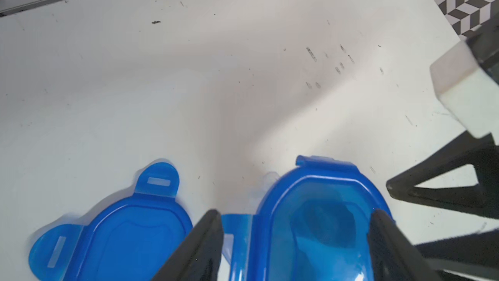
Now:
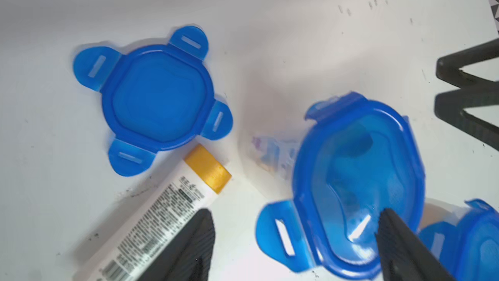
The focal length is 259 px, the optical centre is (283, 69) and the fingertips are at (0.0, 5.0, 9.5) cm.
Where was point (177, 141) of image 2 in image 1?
out of view
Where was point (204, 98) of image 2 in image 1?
[182, 238]
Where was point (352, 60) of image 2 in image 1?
[333, 134]
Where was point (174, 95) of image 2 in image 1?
[149, 250]
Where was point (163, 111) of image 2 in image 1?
[140, 274]
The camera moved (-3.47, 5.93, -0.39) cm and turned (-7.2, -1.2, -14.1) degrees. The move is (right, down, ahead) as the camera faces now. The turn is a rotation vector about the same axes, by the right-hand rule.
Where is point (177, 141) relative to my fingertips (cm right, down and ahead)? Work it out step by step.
Match in image 1: out of view, so can't triangulate
Depth ~ 22.8 cm
Right of the camera ~ -9.4 cm
Down from the camera ~ 6.0 cm
From the fingertips = (right, down, depth) - fingertips = (-9.4, 6.0, 22.8) - (0.0, 5.0, 9.5) = (-9.4, 1.0, 13.3) cm
Is that point where the fingertips would close? no
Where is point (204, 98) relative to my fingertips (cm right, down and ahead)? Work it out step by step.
Match in image 1: (182, 238)
Lens distortion: small, but non-square pixels can throw off triangulation
Depth ~ 24.3 cm
Right of the camera = (x - centre x) * depth / focal length = (204 - 283) * 24.3 / 259 = -7.4 cm
Down from the camera = (y - centre y) * depth / focal length = (98 - 69) * 24.3 / 259 = 2.7 cm
From the fingertips = (right, down, depth) - fingertips = (-7.4, 2.7, 24.3) - (0.0, 5.0, 9.5) = (-7.4, -2.3, 14.8) cm
Is that point where the fingertips would close? no
